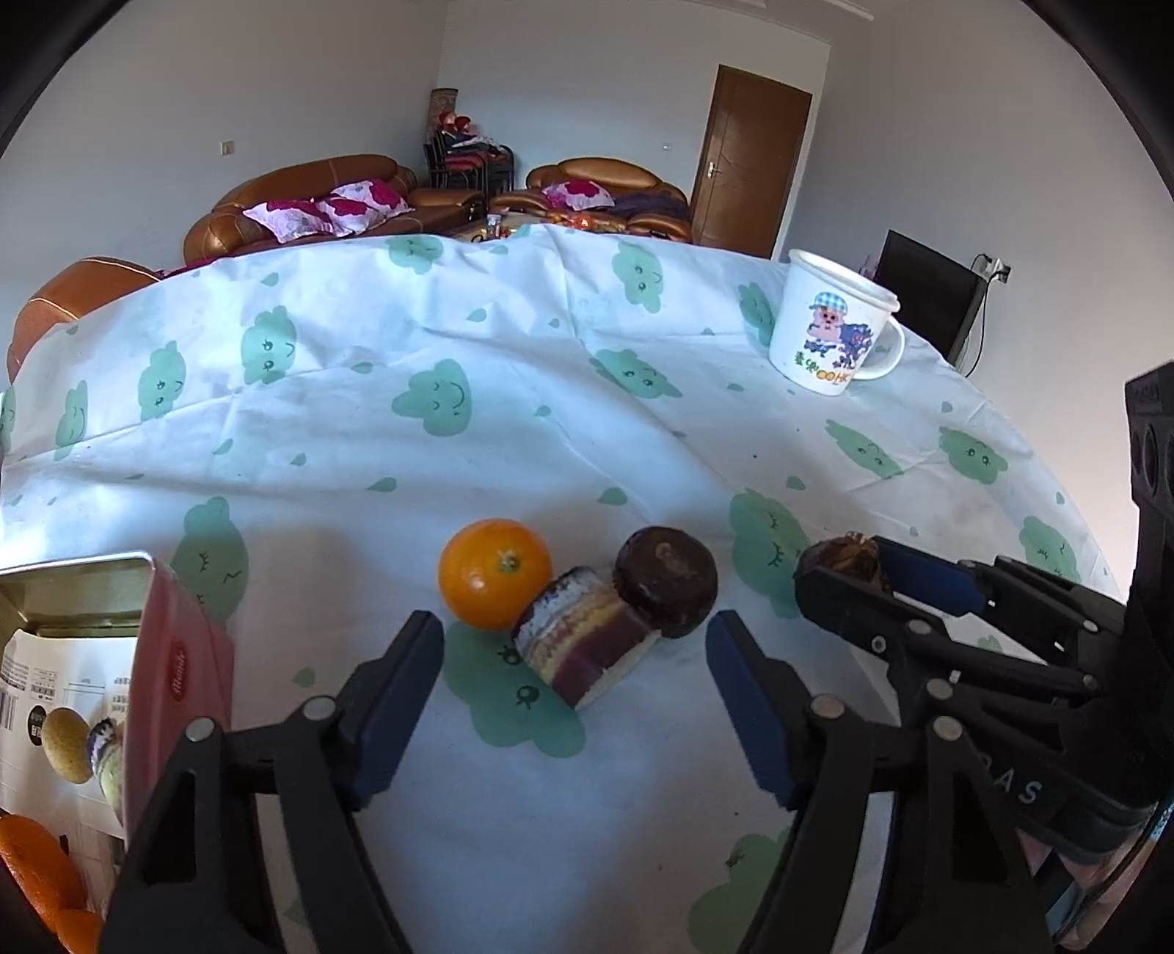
- Locate the white cartoon mug in 3D relative to the camera. Output x, y, z in meters, where the axes are x right, y down, z forward.
= (0.189, -0.135, 0.267)
